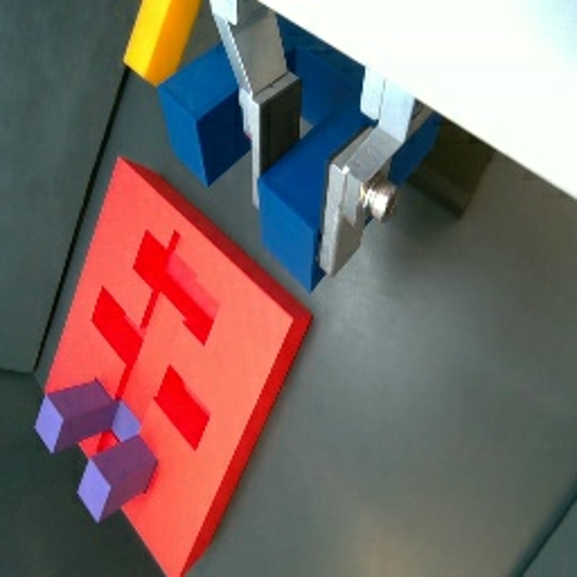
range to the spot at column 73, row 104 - 0.42 metres
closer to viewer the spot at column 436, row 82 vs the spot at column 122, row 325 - The spot at column 436, row 82
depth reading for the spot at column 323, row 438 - 0.33 metres
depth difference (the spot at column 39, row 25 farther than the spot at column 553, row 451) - 0.13 metres
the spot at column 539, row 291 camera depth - 0.26 metres
